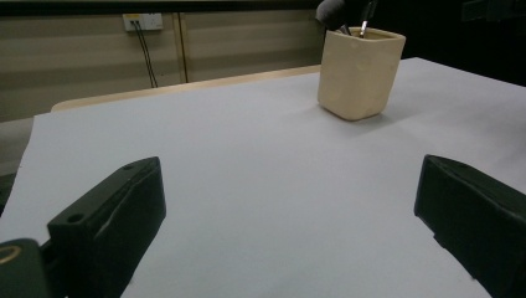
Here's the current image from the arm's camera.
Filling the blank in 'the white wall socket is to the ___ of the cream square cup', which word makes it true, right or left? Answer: left
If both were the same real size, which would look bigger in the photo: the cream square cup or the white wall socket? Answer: the cream square cup
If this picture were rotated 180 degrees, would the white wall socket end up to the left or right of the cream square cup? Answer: right
